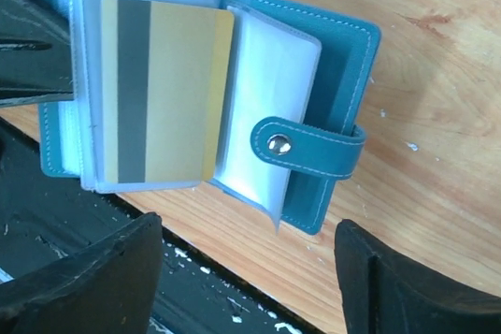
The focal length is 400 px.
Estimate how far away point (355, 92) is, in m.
0.160
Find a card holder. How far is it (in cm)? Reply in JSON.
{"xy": [321, 141], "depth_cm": 15.5}
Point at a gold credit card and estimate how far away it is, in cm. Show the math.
Position in the image: (166, 40)
Opposite edges: (167, 3), (167, 181)
Apparent span = 181 - 3 = 178 px
Physical span: about 8.0 cm
Depth = focal length * physical span / apparent span = 400 * 8.0 / 178 = 18.0 cm
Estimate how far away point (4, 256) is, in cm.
35.4
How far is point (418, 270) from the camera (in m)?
0.093
